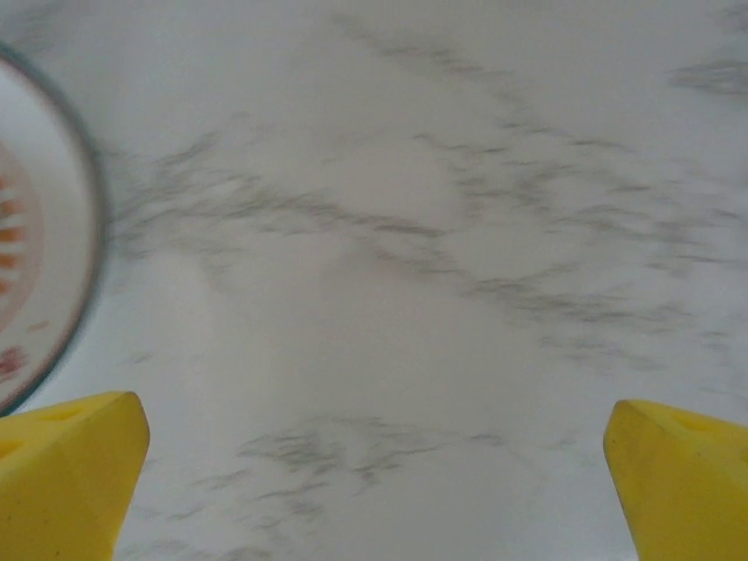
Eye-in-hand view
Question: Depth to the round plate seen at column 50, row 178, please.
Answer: 22.2 cm

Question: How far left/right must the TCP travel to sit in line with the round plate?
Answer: left: 16.2 cm

